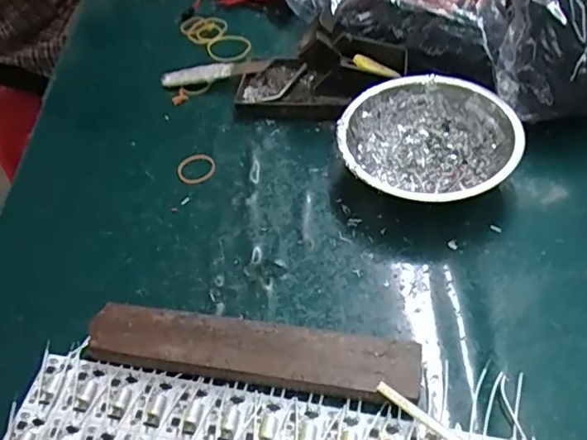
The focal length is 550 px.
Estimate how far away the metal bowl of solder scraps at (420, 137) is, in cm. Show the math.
Opposite edges: (336, 137), (525, 137)
True span ≈ 14.2 cm
Span in pixels = 525 - 336 = 189 px
Depth = focal length · true span / span in pixels = 550 · 14.2 / 189 = 41.3 cm
